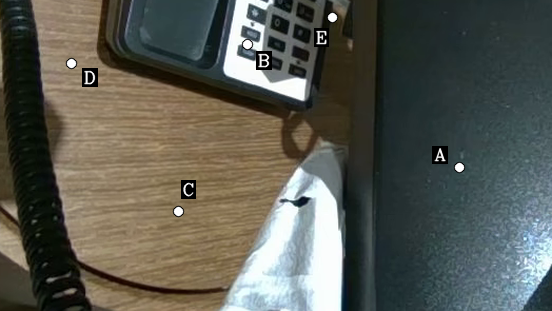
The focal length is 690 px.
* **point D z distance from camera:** 42.7 cm.
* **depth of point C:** 46.2 cm.
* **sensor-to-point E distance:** 51.2 cm.
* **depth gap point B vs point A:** 36.4 cm.
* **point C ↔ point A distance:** 37.3 cm.
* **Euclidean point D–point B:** 10.9 cm.
